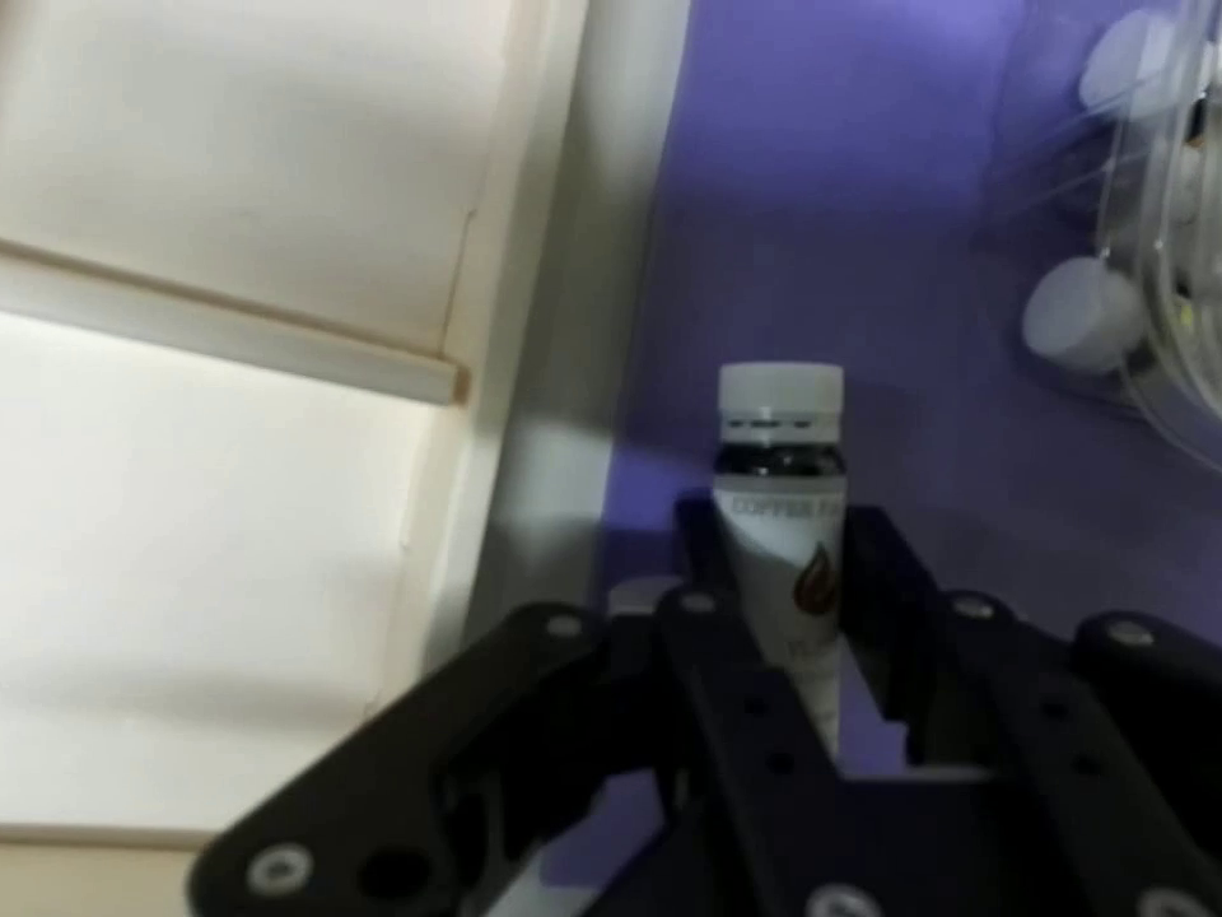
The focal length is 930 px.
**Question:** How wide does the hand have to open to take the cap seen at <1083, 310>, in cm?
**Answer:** 2.3

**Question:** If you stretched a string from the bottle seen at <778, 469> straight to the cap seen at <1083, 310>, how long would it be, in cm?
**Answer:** 8.5

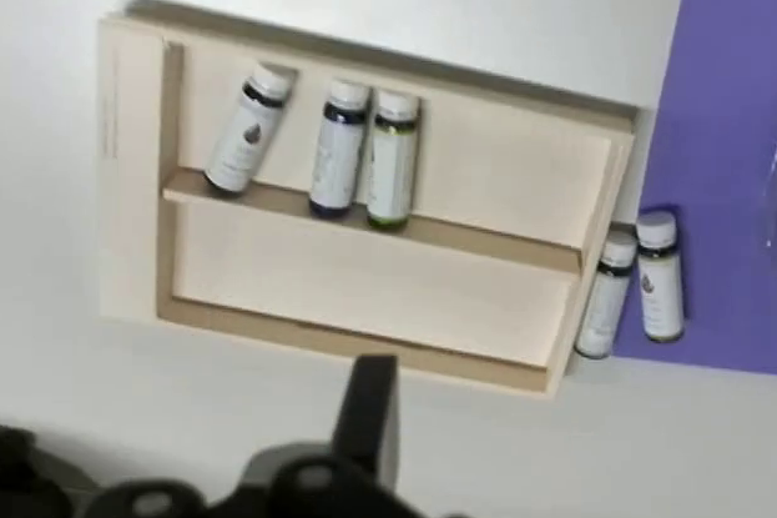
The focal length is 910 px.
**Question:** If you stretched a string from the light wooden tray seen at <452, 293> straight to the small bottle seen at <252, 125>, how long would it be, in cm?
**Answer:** 15.6

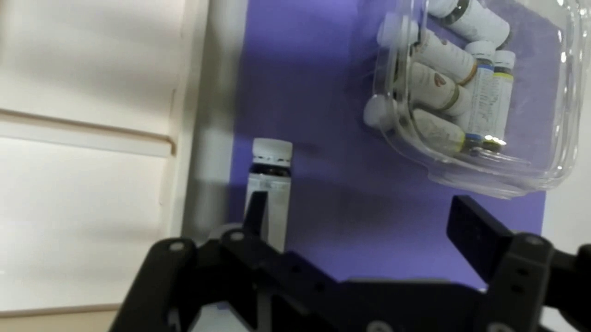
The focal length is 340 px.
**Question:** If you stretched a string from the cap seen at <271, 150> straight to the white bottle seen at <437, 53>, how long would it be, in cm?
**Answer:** 13.5

